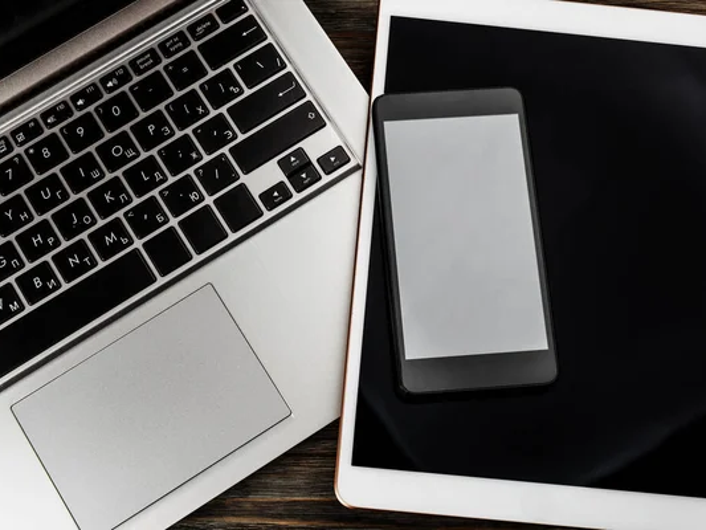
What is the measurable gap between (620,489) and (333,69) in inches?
12.1

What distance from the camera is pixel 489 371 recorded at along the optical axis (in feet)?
1.50

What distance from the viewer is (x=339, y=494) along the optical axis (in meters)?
0.45

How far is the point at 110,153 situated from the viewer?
1.50ft

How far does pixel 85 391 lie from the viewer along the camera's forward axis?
1.46 feet

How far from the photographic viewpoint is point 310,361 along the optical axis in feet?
1.49

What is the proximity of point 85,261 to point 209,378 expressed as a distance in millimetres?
98

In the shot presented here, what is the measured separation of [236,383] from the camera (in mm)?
447

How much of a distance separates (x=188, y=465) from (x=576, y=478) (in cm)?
23

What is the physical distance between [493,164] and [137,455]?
0.27 metres

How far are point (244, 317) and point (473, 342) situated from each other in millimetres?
137

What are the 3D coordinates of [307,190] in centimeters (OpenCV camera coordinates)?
(-3, -4, 46)

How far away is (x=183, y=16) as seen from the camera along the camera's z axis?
1.56ft

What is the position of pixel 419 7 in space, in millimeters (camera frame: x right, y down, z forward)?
(43, -166, 496)

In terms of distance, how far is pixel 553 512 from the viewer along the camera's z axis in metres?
0.45

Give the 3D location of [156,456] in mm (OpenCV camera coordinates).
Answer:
(-111, 109, 437)

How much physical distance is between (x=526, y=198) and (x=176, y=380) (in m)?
0.24

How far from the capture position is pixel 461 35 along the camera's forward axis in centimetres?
50
